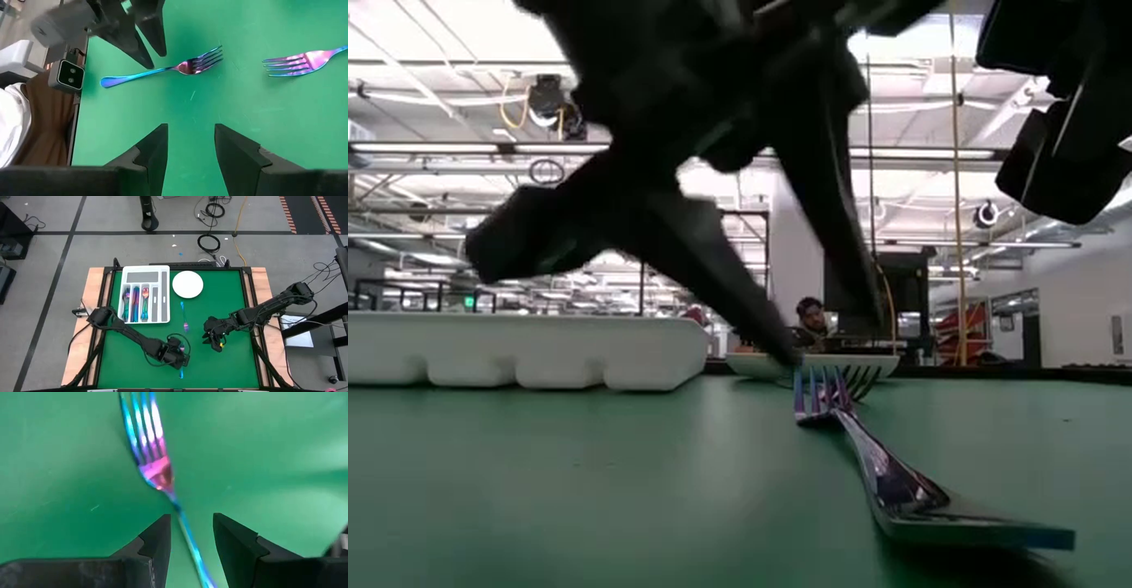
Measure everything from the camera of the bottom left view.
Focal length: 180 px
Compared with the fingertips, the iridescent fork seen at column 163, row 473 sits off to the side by 20 millimeters left.
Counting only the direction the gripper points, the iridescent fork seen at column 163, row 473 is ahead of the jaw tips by 40 millimeters.
